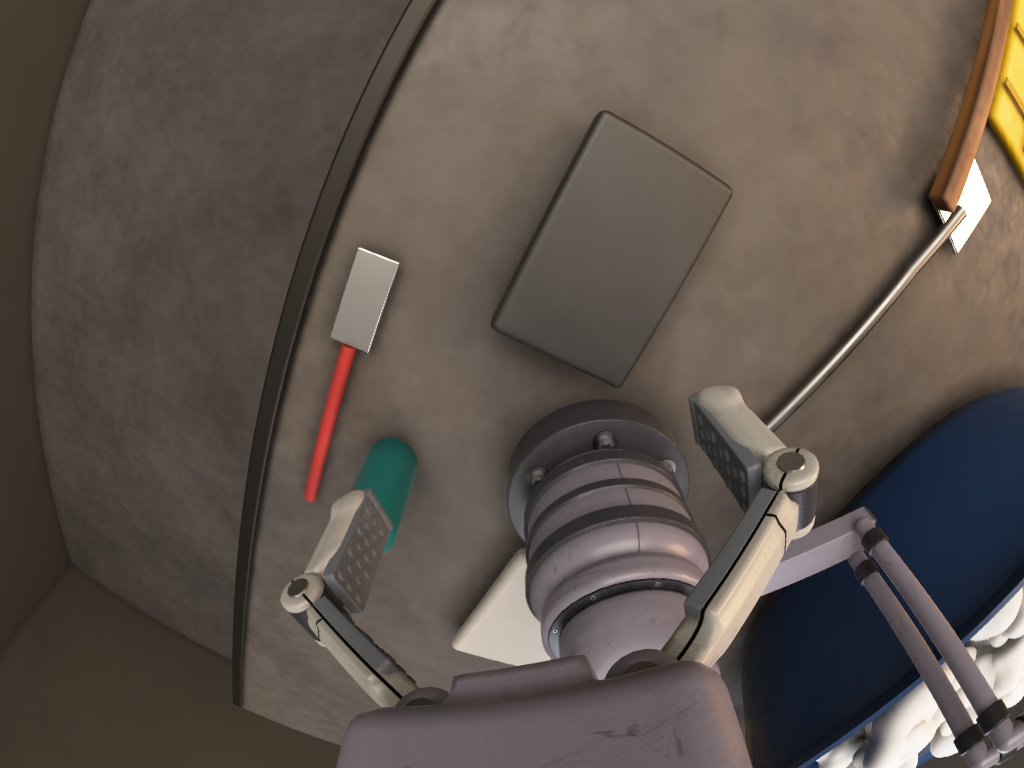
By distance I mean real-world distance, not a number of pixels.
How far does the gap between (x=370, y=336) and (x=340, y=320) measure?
0.115ft

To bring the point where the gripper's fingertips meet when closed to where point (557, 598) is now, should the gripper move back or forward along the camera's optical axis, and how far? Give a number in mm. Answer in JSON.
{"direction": "forward", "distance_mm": 194}

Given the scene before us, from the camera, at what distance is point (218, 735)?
1.577 m

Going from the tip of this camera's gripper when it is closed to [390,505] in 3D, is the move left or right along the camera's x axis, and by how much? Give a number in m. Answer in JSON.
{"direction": "left", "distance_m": 0.118}

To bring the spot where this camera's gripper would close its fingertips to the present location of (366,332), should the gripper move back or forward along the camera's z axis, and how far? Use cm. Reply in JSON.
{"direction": "forward", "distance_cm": 31.8}

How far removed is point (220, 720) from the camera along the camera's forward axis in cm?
165.6

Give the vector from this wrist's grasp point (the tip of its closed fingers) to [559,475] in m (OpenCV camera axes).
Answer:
(0.039, 0.062, 0.295)

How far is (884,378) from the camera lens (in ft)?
1.556

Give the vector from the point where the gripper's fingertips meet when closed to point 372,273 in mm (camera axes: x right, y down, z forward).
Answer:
(-138, -128, 294)

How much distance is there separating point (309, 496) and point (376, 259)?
0.306 meters

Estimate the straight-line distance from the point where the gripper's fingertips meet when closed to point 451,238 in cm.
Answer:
33.8

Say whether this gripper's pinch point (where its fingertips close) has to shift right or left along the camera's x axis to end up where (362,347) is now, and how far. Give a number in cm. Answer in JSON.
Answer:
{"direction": "left", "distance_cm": 15.6}

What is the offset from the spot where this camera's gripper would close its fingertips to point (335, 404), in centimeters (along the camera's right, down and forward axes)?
(-19.5, -0.1, 34.9)

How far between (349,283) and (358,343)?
0.203 feet

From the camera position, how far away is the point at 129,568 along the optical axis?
172.0cm

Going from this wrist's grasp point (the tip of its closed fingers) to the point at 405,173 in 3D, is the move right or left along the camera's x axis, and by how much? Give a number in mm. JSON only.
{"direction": "left", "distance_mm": 104}

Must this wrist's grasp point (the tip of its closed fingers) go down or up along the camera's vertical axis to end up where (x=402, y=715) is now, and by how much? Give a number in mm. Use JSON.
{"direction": "down", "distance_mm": 23}

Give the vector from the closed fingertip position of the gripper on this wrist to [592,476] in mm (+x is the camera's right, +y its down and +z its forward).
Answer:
(66, 59, 275)

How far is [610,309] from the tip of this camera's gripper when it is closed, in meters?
0.299

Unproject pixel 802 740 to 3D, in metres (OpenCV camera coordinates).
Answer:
(0.349, 0.428, 0.363)
